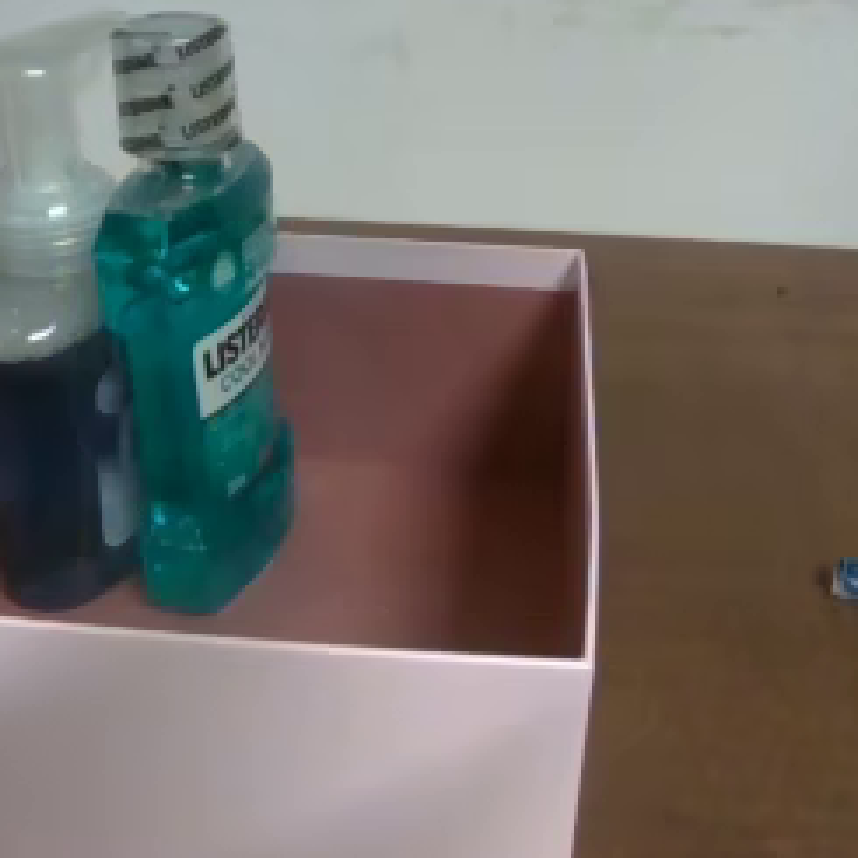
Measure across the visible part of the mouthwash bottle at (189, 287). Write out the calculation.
Physical size ≈ 17.9 cm
Edge pixels: (168, 14), (215, 611)
Size in the image = √((215 - 168)² + (611 - 14)²) = 599 px
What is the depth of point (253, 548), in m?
0.36
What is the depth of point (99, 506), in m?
0.34
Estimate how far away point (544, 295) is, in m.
0.38
